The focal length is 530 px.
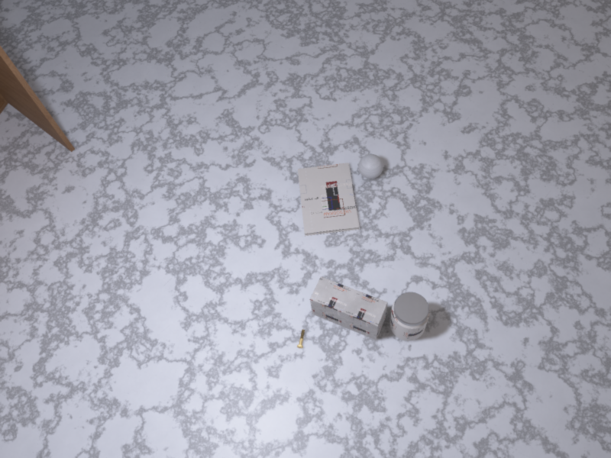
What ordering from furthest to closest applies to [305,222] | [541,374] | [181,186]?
[181,186]
[305,222]
[541,374]

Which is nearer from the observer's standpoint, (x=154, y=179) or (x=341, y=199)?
(x=341, y=199)

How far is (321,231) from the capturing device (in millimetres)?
1359

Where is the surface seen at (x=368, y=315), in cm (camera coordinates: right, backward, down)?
(13.7, -114.9, 18.9)

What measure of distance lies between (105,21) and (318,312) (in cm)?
135.2

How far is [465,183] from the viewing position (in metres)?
1.413

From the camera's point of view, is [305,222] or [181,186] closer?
[305,222]

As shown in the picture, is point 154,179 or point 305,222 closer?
point 305,222

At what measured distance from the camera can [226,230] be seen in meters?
1.399

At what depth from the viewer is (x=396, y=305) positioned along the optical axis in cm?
114.3

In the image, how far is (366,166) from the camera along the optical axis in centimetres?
139.5

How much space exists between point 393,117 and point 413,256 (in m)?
0.459

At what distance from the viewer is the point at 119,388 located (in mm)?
1208

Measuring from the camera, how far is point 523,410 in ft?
3.664

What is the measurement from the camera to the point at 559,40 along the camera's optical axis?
1650mm

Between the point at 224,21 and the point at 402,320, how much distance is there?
1248 millimetres

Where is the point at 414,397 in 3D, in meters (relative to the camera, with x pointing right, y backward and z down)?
(0.237, -1.148, 0.367)

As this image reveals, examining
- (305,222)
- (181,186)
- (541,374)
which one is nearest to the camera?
(541,374)

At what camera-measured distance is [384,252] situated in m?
1.329

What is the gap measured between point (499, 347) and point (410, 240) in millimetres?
331

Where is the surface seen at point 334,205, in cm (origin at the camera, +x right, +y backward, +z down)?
(7.6, -139.5, -6.2)

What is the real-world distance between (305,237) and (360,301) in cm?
27.3

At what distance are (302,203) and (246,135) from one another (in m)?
0.306
